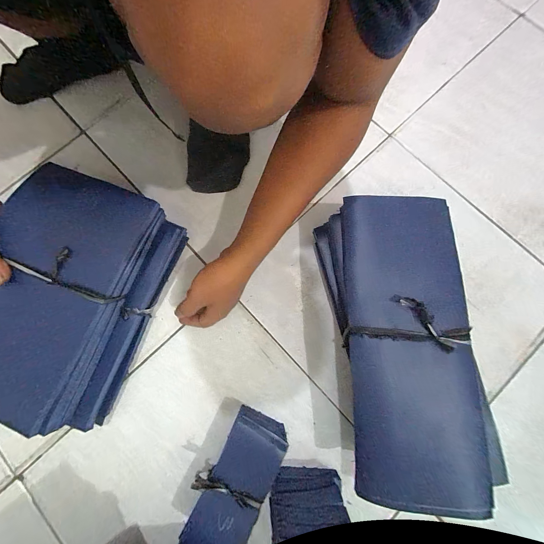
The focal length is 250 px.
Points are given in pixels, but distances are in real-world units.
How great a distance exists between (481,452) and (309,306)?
0.250 m

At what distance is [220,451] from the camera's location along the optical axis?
35.8cm

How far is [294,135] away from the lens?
0.261 m

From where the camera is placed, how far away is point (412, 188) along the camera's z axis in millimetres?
425

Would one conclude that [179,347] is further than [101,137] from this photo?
No

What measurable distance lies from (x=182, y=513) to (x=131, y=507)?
0.073 meters

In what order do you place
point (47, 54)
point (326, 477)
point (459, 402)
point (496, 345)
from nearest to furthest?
point (459, 402) → point (326, 477) → point (496, 345) → point (47, 54)

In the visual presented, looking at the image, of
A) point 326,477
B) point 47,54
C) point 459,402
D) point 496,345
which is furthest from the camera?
point 47,54

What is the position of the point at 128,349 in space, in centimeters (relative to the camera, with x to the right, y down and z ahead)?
(-20.7, 11.1, 35.8)

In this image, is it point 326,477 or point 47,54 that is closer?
point 326,477

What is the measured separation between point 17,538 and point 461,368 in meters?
0.618

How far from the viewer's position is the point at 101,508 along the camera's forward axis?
1.126 ft

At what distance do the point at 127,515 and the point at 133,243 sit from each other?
37.5cm

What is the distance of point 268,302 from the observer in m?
0.403

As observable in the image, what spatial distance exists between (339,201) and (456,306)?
241 mm

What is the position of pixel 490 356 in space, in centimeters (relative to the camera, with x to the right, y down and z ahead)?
(35.2, 13.6, 40.0)

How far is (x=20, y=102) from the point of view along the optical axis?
474 mm

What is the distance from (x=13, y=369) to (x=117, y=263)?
0.172 meters

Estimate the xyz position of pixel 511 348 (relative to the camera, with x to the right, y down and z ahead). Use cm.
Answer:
(37.4, 11.9, 38.9)

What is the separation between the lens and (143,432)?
0.364 metres

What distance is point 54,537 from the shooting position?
33.8cm

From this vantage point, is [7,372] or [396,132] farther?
[396,132]

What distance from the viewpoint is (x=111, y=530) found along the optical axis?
0.337 metres
